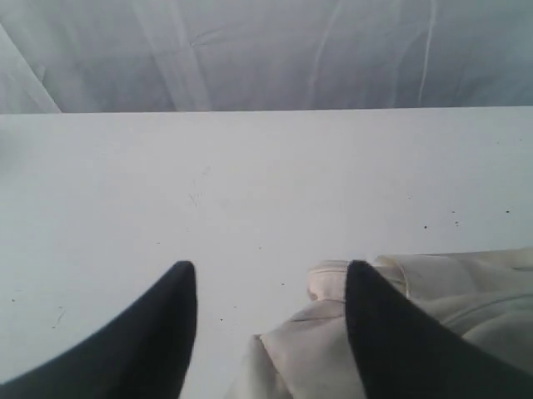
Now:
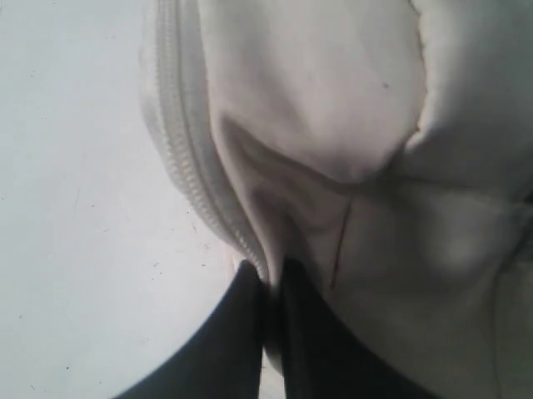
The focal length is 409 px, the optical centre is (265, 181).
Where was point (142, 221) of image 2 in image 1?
out of view
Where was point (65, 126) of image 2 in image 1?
out of view
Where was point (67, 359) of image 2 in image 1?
out of view
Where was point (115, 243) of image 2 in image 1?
out of view
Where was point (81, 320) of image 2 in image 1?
out of view
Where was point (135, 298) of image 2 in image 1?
out of view
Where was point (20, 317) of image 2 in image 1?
out of view
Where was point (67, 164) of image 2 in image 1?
out of view
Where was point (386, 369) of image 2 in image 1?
on the gripper
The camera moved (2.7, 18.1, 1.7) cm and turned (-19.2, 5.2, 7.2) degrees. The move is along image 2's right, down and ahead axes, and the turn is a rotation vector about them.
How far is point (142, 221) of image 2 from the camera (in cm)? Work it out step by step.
In image 1: out of view, so can't triangulate
Depth ≈ 29.0 cm
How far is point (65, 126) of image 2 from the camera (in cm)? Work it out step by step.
In image 1: out of view, so can't triangulate
Depth ≈ 32.9 cm
